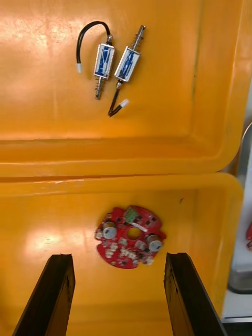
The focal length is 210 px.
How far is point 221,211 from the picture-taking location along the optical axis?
0.204 metres

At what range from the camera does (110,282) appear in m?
0.310

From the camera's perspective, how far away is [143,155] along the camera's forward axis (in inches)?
7.42

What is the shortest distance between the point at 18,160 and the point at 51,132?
0.062 metres

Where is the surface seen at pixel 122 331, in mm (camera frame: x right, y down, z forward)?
(2, 273, 330)

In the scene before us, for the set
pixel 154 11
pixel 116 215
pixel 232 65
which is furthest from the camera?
pixel 116 215

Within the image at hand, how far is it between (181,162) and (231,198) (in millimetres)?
63

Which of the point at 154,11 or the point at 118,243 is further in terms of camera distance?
the point at 118,243

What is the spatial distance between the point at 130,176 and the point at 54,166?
0.225 ft

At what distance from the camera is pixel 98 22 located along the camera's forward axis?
18.2cm

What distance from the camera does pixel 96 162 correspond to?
0.181 meters

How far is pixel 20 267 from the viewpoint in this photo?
0.979ft

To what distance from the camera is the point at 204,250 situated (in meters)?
0.249

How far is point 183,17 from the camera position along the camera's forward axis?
202mm

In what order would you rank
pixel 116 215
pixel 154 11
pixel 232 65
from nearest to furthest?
pixel 232 65 → pixel 154 11 → pixel 116 215

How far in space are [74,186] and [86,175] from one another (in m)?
0.016

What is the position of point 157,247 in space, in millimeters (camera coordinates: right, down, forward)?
(47, 108, 263)

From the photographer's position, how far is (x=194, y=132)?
231 mm

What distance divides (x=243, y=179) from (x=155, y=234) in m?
0.128

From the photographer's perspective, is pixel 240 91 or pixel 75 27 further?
pixel 75 27

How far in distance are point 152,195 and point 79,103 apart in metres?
0.142

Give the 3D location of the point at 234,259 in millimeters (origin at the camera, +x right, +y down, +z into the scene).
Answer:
(162, 138, 292)

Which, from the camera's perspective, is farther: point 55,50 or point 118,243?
point 118,243
